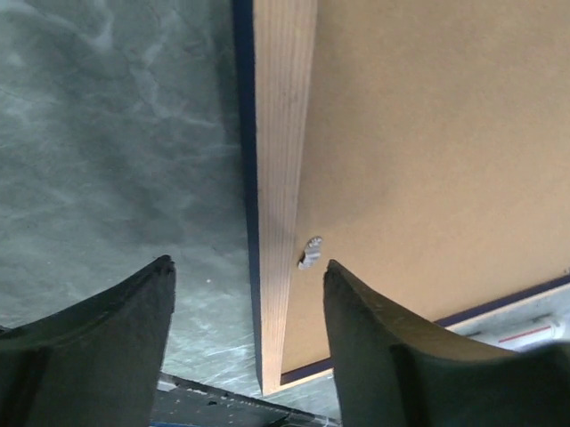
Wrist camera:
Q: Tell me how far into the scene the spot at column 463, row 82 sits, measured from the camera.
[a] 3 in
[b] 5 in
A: [b]
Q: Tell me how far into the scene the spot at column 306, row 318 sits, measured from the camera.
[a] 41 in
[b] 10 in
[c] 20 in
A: [b]
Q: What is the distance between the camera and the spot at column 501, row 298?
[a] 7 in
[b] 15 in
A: [b]
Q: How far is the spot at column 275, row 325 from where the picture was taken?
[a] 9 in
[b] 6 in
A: [a]
